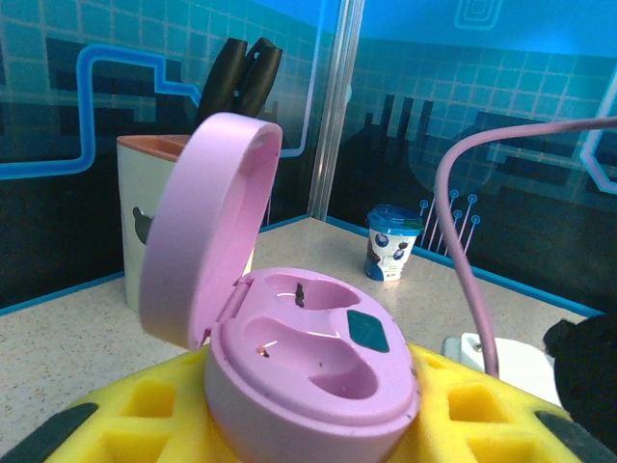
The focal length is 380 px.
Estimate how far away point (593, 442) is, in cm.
5.4
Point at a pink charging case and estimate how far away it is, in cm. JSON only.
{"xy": [292, 385], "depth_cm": 5.5}
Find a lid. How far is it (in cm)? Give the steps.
Position in the image: (388, 219)
Endpoints: (368, 214), (422, 227)
Size in pixels = √((422 - 368)² + (227 - 214)²) = 56 px
Real size ≈ 9.1 cm
Distance from the camera = focal length · real size / size in pixels = 380 · 9.1 / 56 = 61.8 cm
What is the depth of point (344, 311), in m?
0.083
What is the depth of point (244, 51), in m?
0.365
